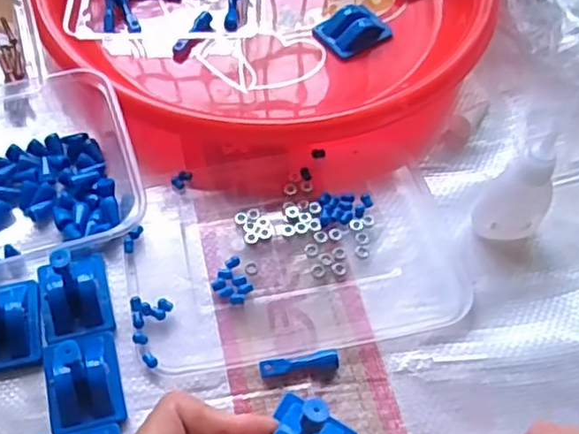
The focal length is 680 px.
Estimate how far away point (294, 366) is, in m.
0.316
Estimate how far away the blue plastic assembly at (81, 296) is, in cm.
33.0
